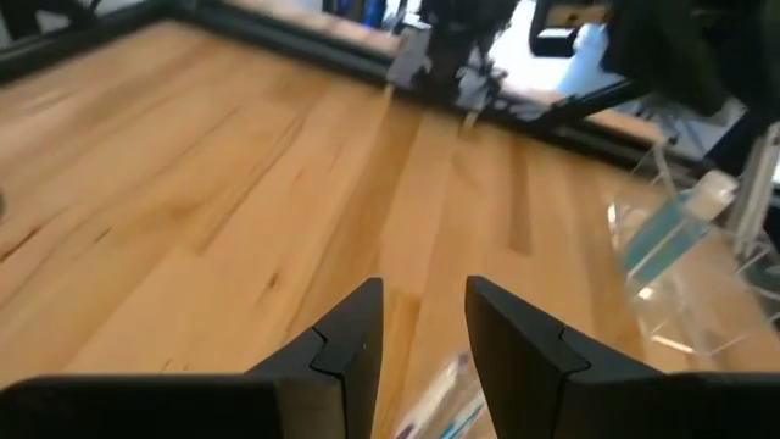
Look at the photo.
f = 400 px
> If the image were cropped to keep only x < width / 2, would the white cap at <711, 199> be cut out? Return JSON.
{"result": "yes"}
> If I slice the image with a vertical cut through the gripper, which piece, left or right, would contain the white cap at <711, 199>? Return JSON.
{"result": "right"}
